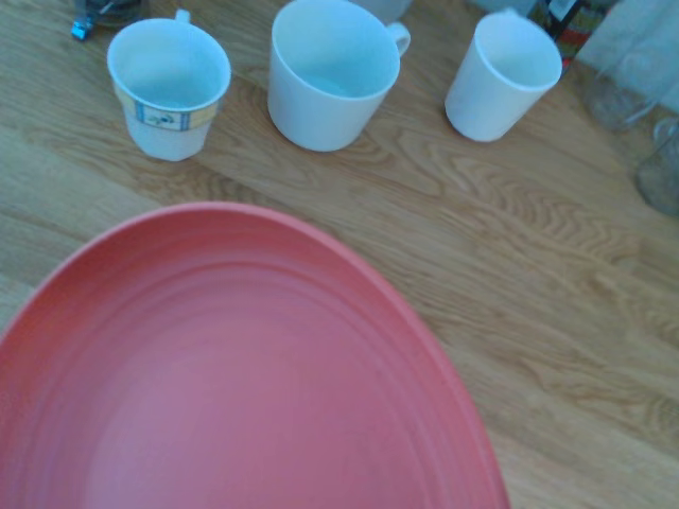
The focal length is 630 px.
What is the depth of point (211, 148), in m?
0.534
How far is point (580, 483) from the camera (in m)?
0.504
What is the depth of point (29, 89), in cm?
50.4
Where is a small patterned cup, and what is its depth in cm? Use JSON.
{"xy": [170, 85], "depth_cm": 51.2}
